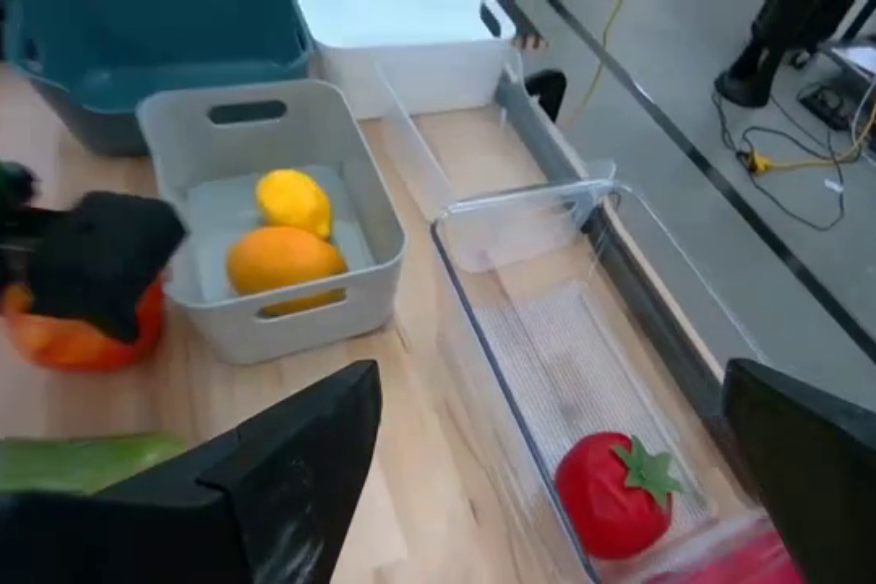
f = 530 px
(1) Suppose the image were accidentally flipped horizontally. Would the orange near (284, 261) then show up to the right or left of the red fruit near (617, 490)?
Solution: right
(2) Panning a tight window horizontally from the lemon toward the red fruit near (617, 490): is that a pan to the right or left?
Solution: right
(3) Someone who gets it wrong says the lemon is on which side of the gripper in the camera view, left or right?
Solution: right
(4) Pushing the orange near (284, 261) from its right side in the image, would it travel toward the edge or the middle of the photo?
Solution: the edge
